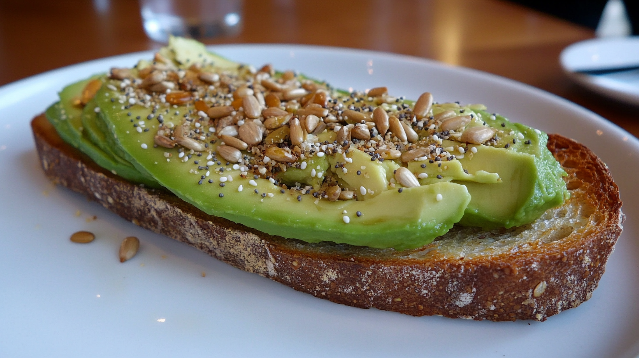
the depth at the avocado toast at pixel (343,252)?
Looks like 19.8 cm.
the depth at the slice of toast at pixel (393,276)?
Looks like 19.1 cm.
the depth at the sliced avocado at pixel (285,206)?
Looks like 18.5 cm.
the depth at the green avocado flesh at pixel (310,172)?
Looks like 19.5 cm.
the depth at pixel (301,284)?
Looks like 20.3 cm.
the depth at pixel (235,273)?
Looks like 21.3 cm.
